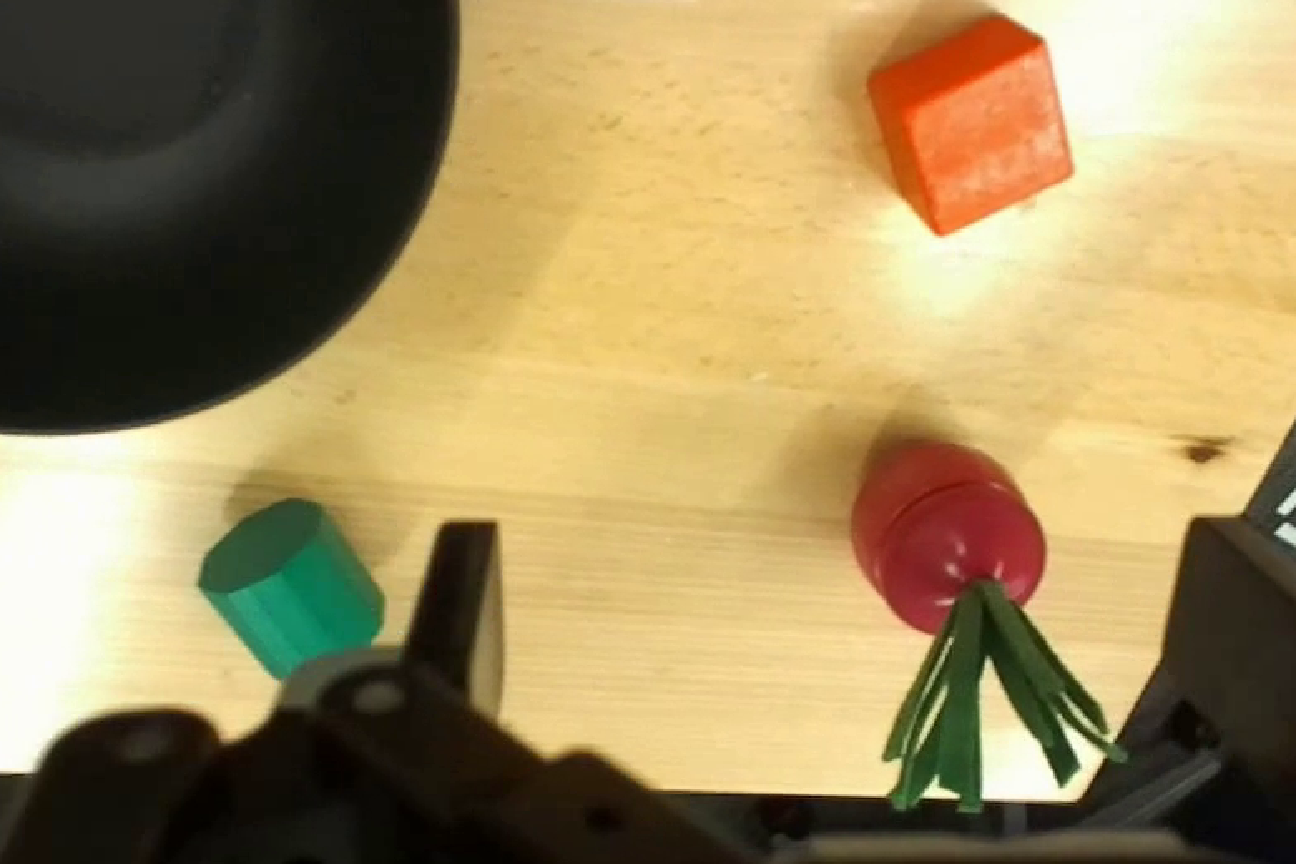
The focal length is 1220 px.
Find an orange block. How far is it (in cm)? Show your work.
Position in the image: (964, 102)
Edges: (938, 44), (1013, 203)
Apparent span = √((1013 - 938)² + (203 - 44)²) = 176 px
Real span ≈ 4.3 cm
Distance = focal length · real span / apparent span = 1220 · 4.3 / 176 = 29.8 cm
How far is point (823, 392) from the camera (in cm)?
35.8
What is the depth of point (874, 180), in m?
0.323
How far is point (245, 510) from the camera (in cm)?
35.1
